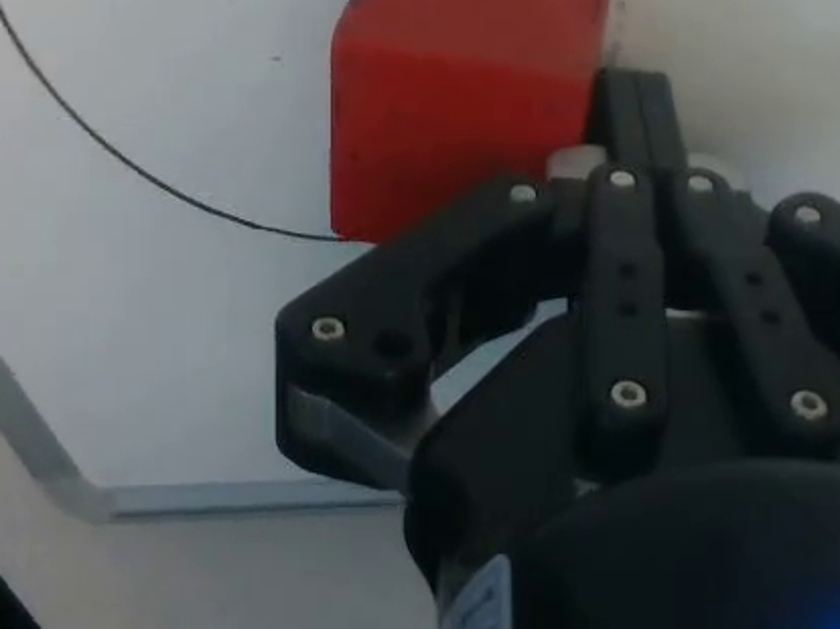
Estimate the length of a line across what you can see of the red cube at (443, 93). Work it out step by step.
Physical size: about 4.8 cm
Opposite edges: (333, 75), (585, 117)
Size in the image = sqrt((585 - 333)^2 + (117 - 75)^2) = 255 px
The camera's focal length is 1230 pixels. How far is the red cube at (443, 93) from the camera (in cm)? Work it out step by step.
Distance from the camera = focal length * physical size / size in the image = 1230 * 4.8 / 255 = 23.2 cm
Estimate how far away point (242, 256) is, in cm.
34.1
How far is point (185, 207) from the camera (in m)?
0.33
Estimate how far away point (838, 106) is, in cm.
27.8
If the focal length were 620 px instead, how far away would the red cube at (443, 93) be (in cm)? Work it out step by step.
Distance from the camera = focal length * physical size / size in the image = 620 * 4.8 / 255 = 11.7 cm
